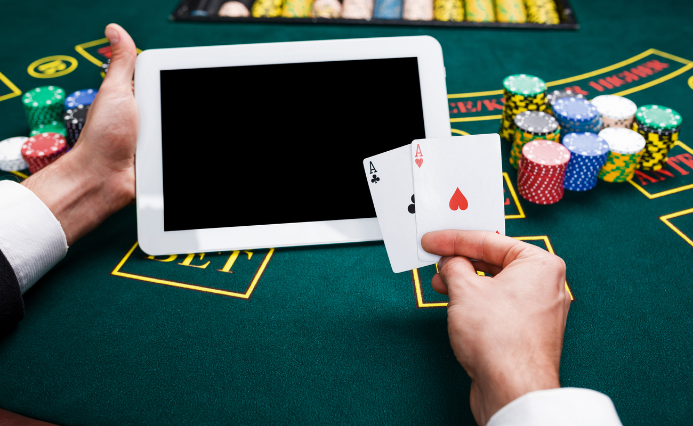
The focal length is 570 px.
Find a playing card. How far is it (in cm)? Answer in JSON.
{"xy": [457, 186], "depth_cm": 37.0}
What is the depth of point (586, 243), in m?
0.43
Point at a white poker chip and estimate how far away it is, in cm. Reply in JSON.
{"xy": [614, 106], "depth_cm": 50.6}
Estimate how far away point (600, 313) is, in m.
0.38
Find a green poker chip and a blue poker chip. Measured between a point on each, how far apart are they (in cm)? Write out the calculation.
Green poker chip: at (658, 117), depth: about 49.0 cm
Blue poker chip: at (574, 110), depth: about 49.9 cm
Gap across the image: about 7.0 cm
Depth gap = 49.9 - 49.0 = 0.9 cm
Distance = sqrt(gap across the image^2 + depth gap^2) = sqrt(7.0^2 + 0.9^2) = 7.1 cm
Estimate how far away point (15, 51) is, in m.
0.69
